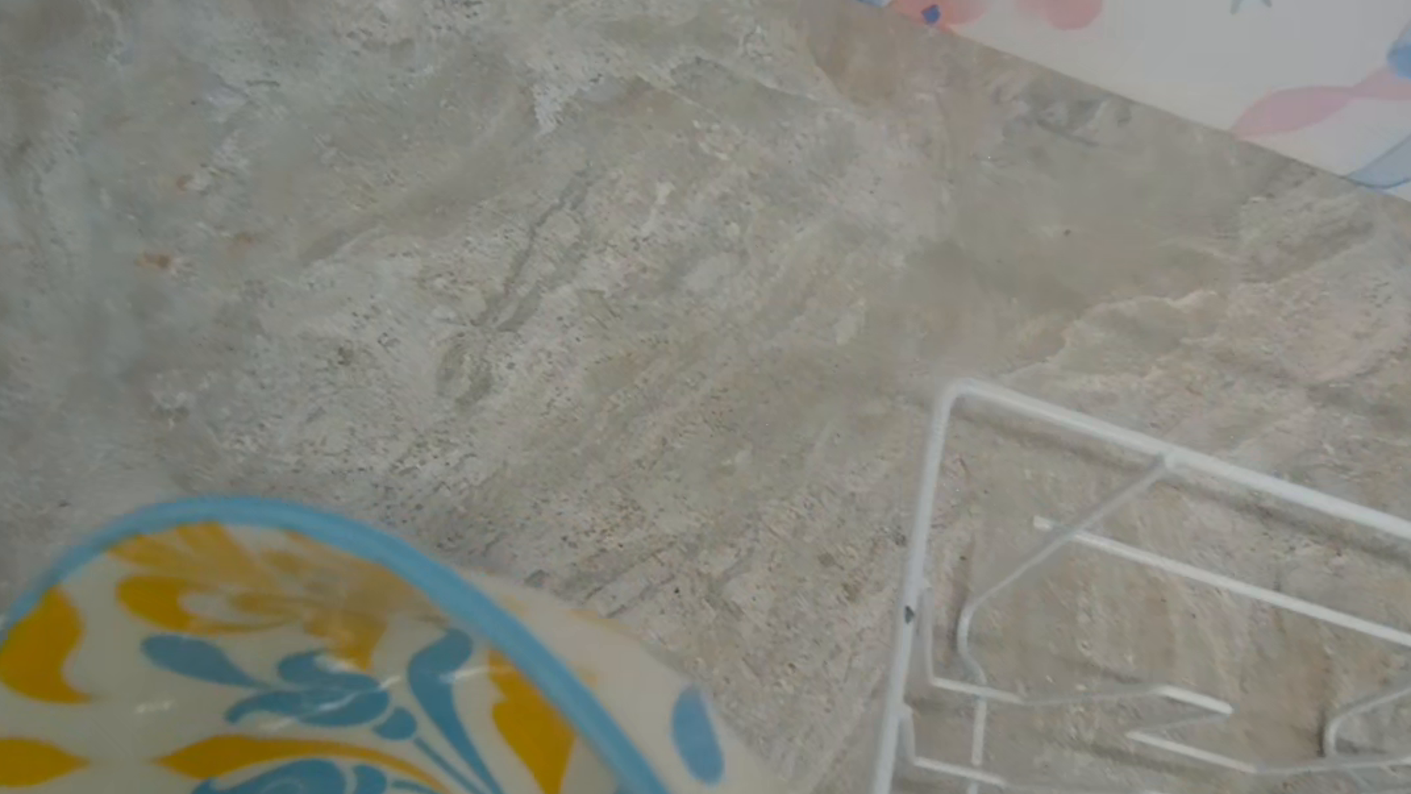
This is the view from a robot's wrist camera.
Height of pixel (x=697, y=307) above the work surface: 0.0 centimeters
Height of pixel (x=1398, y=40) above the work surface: 5.6 centimeters
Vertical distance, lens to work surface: 29.5 centimeters
